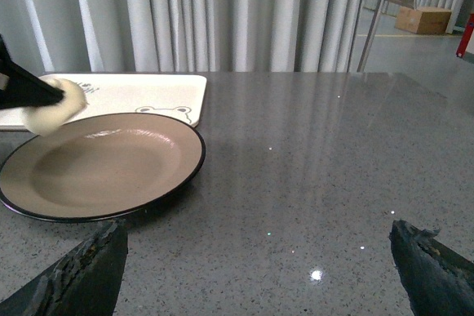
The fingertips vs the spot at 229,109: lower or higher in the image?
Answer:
Lower.
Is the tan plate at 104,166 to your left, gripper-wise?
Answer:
Yep.
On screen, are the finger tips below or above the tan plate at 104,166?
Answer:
Below.
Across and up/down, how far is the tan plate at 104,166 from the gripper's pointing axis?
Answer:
15.8 cm left / 14.2 cm down.
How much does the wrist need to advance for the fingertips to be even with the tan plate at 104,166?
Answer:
26.4 cm forward.
